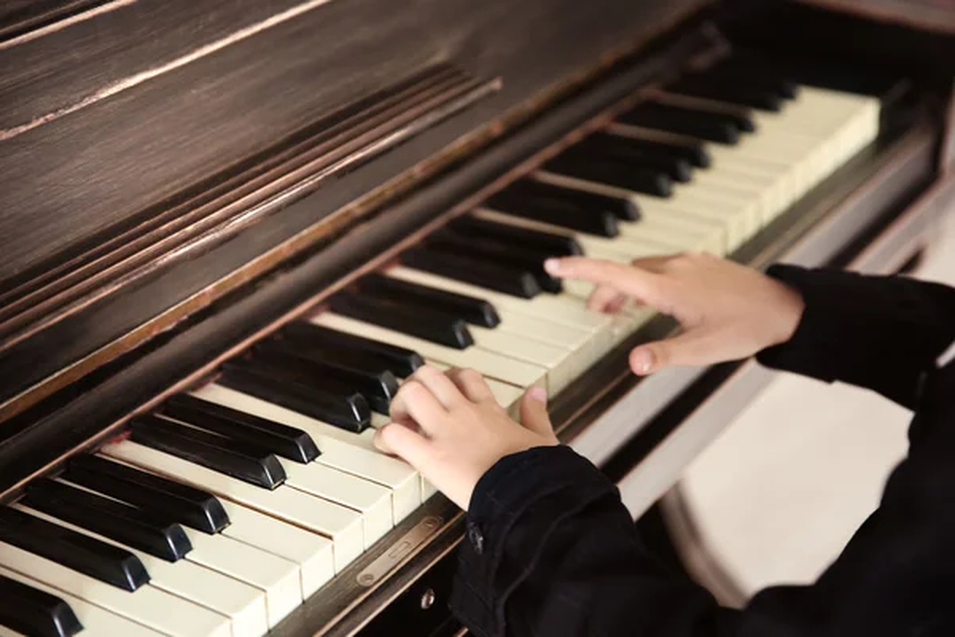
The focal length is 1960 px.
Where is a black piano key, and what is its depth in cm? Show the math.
Pixel: (110, 519)
Edges: (27, 488), (191, 548)
Size in the image = √((191 − 27)² + (548 − 488)²) = 175 px
Physical size ≈ 8.5 cm
Depth = focal length × physical size ÷ size in the image = 1960 × 8.5 ÷ 175 = 95.2 cm
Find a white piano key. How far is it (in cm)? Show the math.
Pixel: (257, 497)
Edges: (110, 443), (362, 539)
Size in the image = √((362 − 110)² + (539 − 443)²) = 270 px
Physical size ≈ 13.3 cm
Depth = focal length × physical size ÷ size in the image = 1960 × 13.3 ÷ 270 = 96.5 cm
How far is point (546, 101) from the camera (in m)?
1.319
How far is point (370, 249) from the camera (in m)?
1.172
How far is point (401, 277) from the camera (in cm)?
117.7
